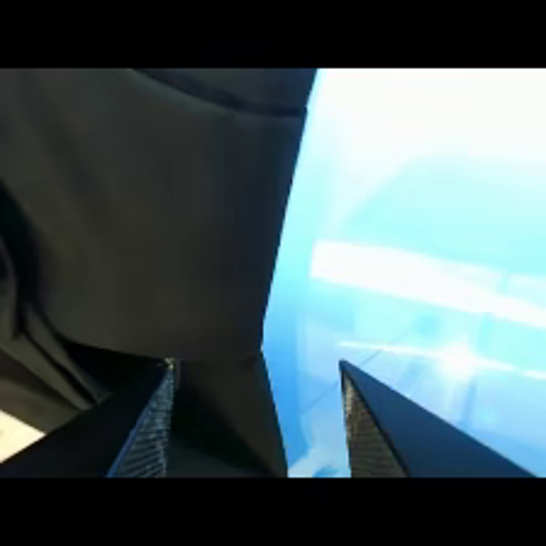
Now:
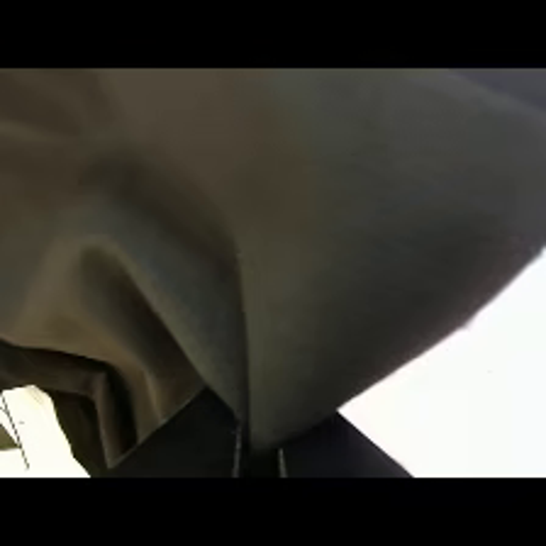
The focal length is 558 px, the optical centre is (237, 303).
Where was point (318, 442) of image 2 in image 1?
on the gripper
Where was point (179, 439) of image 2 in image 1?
on the gripper
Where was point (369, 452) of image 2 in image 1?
on the gripper
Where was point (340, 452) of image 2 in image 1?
on the gripper
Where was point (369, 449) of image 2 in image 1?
on the gripper
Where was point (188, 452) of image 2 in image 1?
on the gripper
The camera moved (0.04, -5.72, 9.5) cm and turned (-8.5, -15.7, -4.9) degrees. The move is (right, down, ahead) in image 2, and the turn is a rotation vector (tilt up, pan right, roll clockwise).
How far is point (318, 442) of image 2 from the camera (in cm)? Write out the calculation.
Match in image 1: it moves with the camera, so can't triangulate
Depth by eye ≈ 11.3 cm
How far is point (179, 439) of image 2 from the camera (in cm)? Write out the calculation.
Match in image 1: it moves with the camera, so can't triangulate
Depth by eye ≈ 11.3 cm
